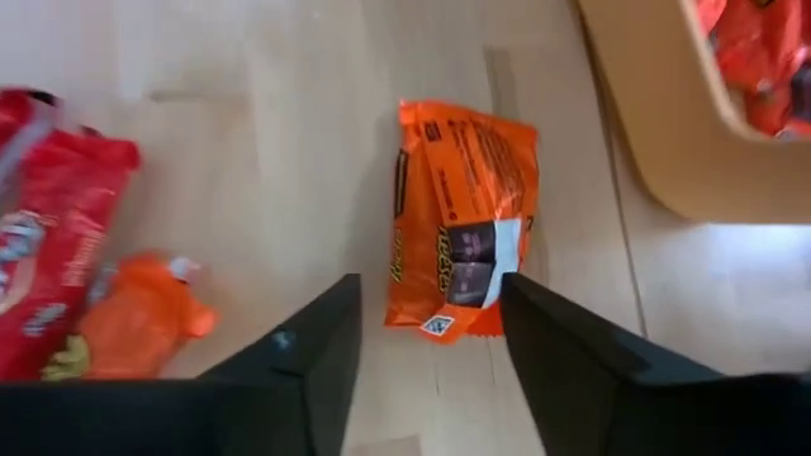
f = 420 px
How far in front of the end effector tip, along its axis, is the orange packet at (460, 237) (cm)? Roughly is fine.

2 centimetres

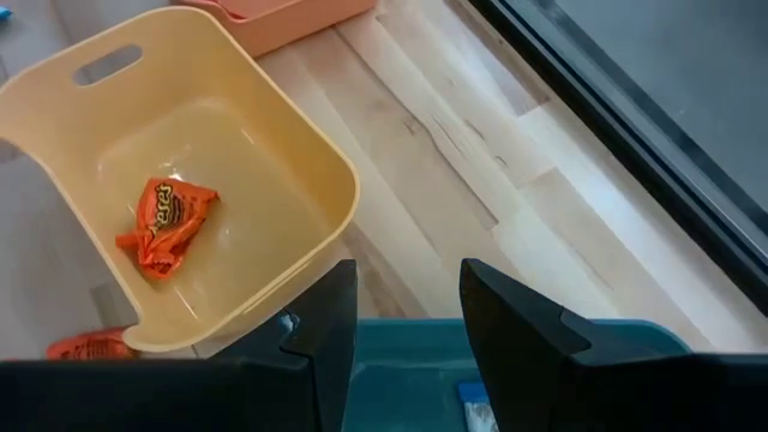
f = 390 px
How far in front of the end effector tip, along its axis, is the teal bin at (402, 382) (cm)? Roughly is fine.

10 centimetres

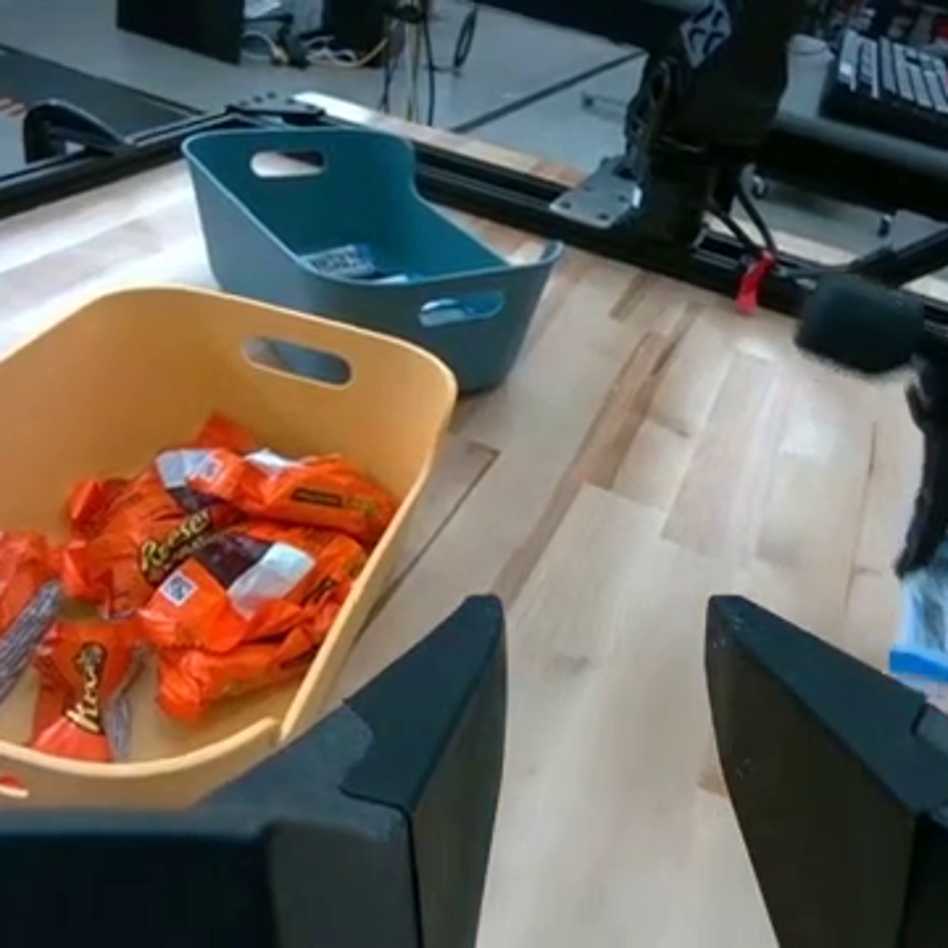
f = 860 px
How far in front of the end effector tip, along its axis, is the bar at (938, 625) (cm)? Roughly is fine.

18 centimetres

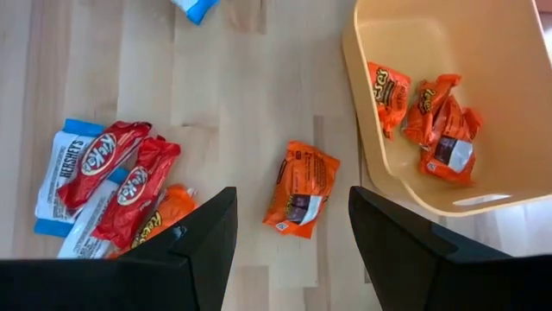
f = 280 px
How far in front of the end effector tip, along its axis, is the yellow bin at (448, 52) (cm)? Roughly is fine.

21 centimetres

